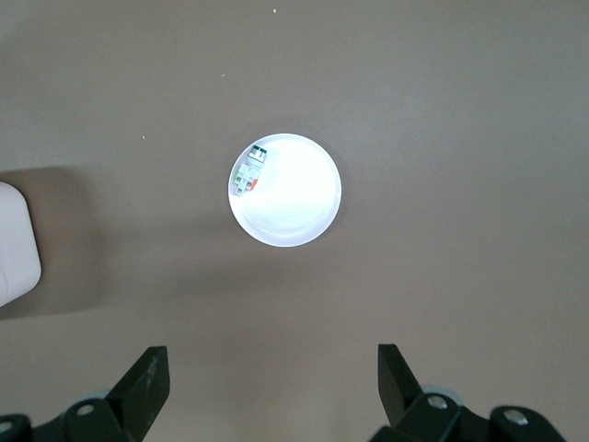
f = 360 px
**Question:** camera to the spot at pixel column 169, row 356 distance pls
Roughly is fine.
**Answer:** About 64 cm

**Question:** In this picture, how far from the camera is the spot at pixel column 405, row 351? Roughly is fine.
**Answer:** About 63 cm

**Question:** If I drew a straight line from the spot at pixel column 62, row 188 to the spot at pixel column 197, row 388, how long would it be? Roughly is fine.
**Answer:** About 43 cm

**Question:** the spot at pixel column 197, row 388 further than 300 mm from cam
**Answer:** Yes

